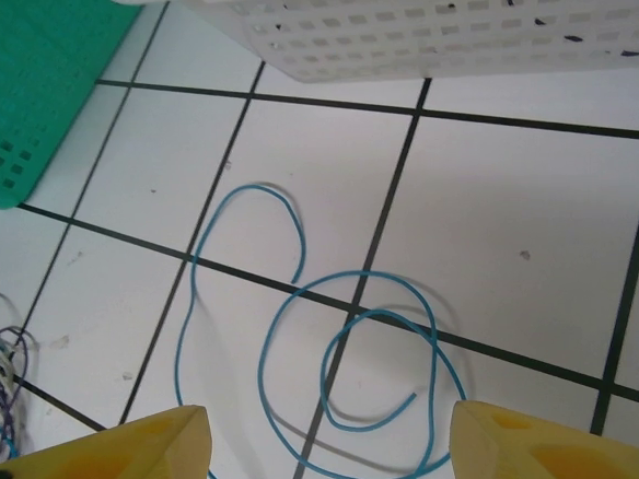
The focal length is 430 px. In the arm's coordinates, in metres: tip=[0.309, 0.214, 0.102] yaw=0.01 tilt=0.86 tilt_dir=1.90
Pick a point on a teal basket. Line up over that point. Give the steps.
Teal basket: at (39, 51)
Going straight down, the gripper lands at: (406, 421)
Offset right in the image ≈ -0.193 m
Offset up in the image ≈ 0.212 m
Image right, in the arm's axes = (cos(yaw), sin(yaw)) = (cos(0.01), sin(0.01)) = (1.000, 0.010)
Image up, in the arm's axes = (-sin(yaw), cos(yaw)) = (-0.010, 1.000)
Move = offset right × image right + offset up × image up = -0.193 × (1.000, 0.010) + 0.212 × (-0.010, 1.000) = (-0.195, 0.210) m
New position = tip + move = (0.309, 0.214) + (-0.195, 0.210) = (0.114, 0.424) m
Length of the move = √((-0.195)² + 0.210²) = 0.287 m
Lined up already (within 0.02 m)? 0.287 ≥ 0.02, so no
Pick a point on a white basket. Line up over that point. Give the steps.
White basket: at (318, 41)
Going straight down, the gripper lands at: (406, 421)
Offset right in the image ≈ -0.013 m
Offset up in the image ≈ 0.145 m
Image right, in the arm's axes = (cos(yaw), sin(yaw)) = (cos(0.01), sin(0.01)) = (1.000, 0.010)
Image up, in the arm's axes = (-sin(yaw), cos(yaw)) = (-0.010, 1.000)
Move = offset right × image right + offset up × image up = -0.013 × (1.000, 0.010) + 0.145 × (-0.010, 1.000) = (-0.014, 0.145) m
New position = tip + move = (0.309, 0.214) + (-0.014, 0.145) = (0.295, 0.359) m
Length of the move = √((-0.014)² + 0.145²) = 0.146 m
Lined up already (within 0.02 m)? 0.146 ≥ 0.02, so no
